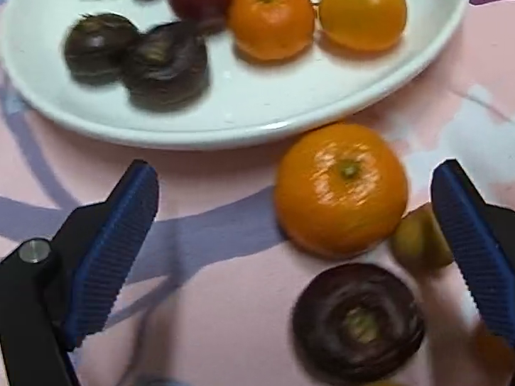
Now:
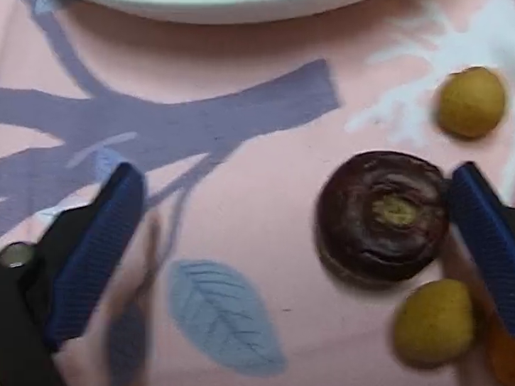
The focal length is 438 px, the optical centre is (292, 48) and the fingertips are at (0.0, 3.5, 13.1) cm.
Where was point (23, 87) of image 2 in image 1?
out of view
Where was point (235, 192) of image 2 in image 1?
[196, 314]
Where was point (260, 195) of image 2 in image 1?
[222, 316]
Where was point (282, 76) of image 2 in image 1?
[245, 199]
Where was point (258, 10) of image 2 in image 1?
[218, 138]
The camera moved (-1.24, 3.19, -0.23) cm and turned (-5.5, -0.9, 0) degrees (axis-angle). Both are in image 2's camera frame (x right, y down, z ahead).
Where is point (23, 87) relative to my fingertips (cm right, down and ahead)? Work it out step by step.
Match in image 1: out of view, so can't triangulate
Depth by eye ≈ 17.1 cm
Right of the camera ≈ -12.3 cm
Down from the camera ≈ 1.8 cm
Offset = (right, down, depth) - fingertips = (-12.3, 1.8, 17.1) - (0.0, 3.5, 13.1) = (-12.3, -1.7, 4.0) cm
Between the fingers? no
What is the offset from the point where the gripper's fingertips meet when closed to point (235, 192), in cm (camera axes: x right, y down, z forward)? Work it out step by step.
Match in image 1: (196, 314)
Lens distortion: too large to triangulate
Depth by eye ≈ 13.8 cm
Right of the camera ≈ -1.9 cm
Down from the camera ≈ 4.8 cm
Offset = (right, down, depth) - fingertips = (-1.9, 4.8, 13.8) - (0.0, 3.5, 13.1) = (-1.9, 1.3, 0.7) cm
Between the fingers? maybe
